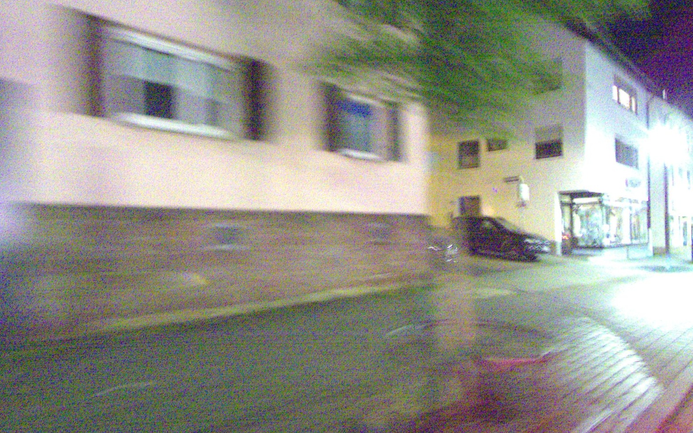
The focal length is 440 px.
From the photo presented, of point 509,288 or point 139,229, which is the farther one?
point 509,288

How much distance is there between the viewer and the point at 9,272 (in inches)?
192

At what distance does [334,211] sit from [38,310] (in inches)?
187

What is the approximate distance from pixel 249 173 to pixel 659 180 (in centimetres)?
2892

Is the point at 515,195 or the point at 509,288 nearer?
the point at 509,288

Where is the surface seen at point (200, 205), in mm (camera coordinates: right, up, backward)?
(-2179, 156, -6503)

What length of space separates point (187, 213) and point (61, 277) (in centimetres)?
174

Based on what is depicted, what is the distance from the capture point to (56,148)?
531 cm

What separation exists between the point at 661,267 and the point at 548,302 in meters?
9.95

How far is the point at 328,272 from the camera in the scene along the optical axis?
806 centimetres

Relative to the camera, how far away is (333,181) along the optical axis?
8.32 meters

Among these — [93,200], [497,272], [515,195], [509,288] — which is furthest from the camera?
[515,195]

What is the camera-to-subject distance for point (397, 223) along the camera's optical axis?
9363mm

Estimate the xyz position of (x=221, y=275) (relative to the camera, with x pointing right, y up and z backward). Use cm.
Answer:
(-191, -87, -663)

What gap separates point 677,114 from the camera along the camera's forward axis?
28.8 meters

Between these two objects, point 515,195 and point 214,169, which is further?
point 515,195

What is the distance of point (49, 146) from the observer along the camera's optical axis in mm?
5263

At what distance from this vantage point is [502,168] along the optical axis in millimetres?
20586

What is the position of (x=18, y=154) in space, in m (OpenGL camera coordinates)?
(-3.77, 0.68, -5.00)

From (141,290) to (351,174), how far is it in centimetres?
441

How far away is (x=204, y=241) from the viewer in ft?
21.1

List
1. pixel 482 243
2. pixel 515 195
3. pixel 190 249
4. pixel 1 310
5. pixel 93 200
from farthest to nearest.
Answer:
pixel 515 195 → pixel 482 243 → pixel 190 249 → pixel 93 200 → pixel 1 310

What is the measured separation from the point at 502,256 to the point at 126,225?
14.3 m
